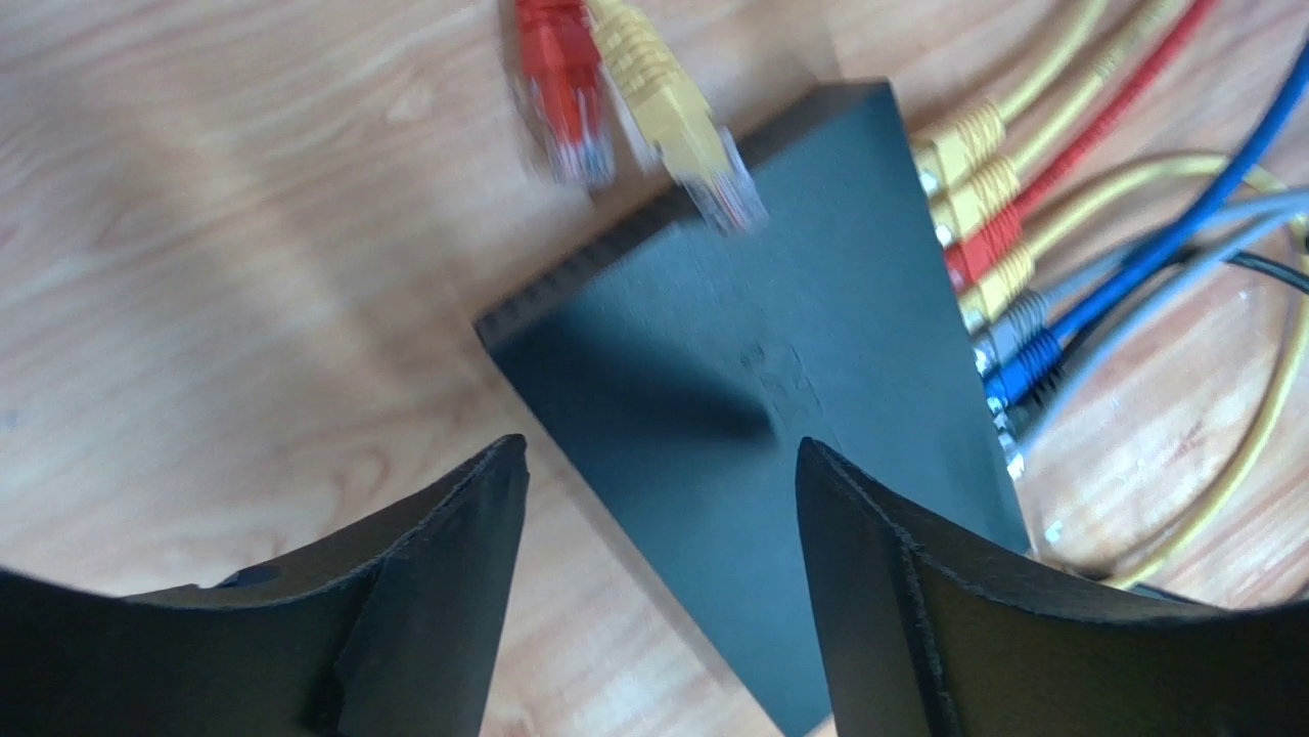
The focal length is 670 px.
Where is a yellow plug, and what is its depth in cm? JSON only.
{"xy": [666, 100], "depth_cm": 11.9}
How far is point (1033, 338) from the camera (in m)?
0.194
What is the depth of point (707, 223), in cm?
13.1
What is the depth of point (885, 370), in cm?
16.3
